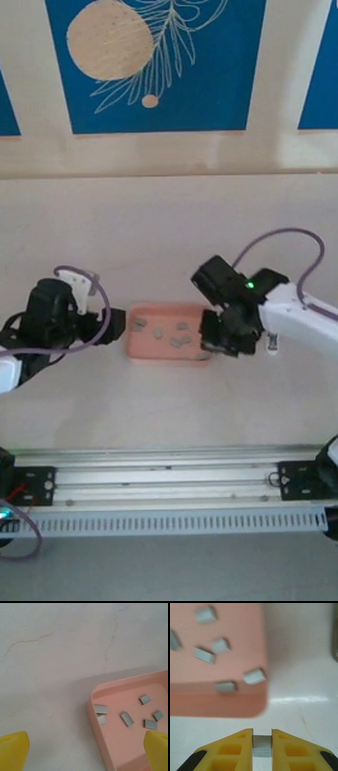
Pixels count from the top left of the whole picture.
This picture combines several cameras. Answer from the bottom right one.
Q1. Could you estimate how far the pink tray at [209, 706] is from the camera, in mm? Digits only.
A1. 161

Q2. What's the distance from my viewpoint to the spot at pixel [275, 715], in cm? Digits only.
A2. 17.3

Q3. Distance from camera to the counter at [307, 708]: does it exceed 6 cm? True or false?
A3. True.

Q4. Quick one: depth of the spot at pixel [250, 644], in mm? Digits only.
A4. 146

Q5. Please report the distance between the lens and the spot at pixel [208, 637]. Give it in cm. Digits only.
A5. 15.5

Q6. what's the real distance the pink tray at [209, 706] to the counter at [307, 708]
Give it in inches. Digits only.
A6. 4.5

